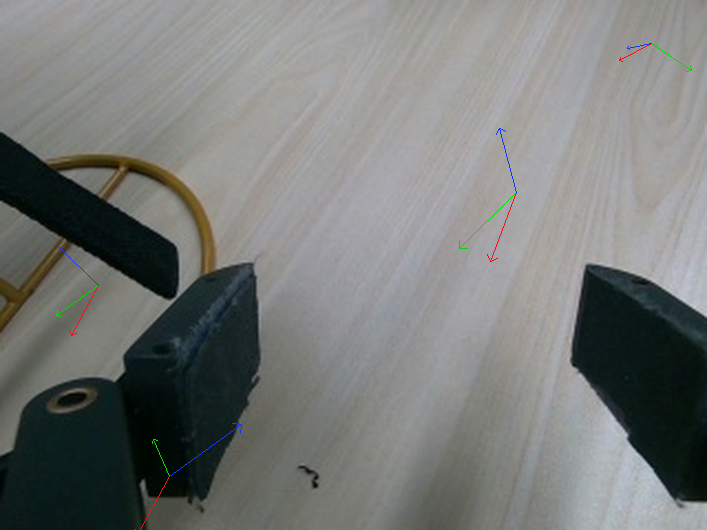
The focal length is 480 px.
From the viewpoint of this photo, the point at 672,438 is three inches away.
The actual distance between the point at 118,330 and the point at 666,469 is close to seven inches.
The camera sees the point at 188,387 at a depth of three inches.
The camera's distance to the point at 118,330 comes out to seven inches.
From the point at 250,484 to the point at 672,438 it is five inches.
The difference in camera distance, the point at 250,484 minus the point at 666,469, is three inches.
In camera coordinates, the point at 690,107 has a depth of eight inches.
